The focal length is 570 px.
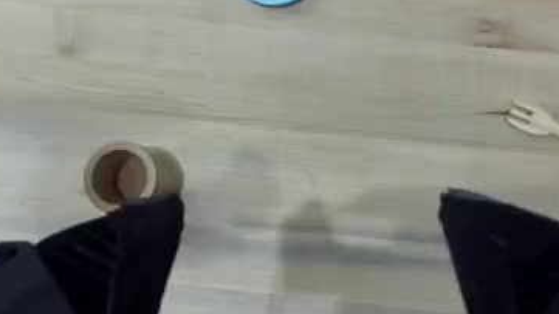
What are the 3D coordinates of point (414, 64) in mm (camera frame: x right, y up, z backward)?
(121, 83, -504)

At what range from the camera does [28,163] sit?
0.516m

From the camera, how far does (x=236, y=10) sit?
0.518 metres

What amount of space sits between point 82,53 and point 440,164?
33.6 centimetres

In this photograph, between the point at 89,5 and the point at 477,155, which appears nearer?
the point at 477,155

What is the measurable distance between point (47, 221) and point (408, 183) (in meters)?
0.320

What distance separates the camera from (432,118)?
49.8 centimetres

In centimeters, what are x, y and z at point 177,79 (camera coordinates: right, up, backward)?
(-9.1, 6.9, -51.5)

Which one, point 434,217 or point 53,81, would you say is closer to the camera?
point 434,217

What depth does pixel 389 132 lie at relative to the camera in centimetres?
50.0

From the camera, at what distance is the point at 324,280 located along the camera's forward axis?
491mm

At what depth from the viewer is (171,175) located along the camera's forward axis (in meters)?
0.478

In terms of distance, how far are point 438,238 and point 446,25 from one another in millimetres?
192

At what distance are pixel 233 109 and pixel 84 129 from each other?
0.134 metres

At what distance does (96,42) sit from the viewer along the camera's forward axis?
0.522 metres

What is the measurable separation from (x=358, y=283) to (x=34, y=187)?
29.8 cm

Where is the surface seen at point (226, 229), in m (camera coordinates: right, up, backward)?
(-0.046, -0.064, -0.500)

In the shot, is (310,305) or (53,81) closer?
(310,305)

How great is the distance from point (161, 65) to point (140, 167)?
9.7 cm

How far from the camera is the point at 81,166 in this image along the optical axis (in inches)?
20.18

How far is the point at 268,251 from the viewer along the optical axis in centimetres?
49.6
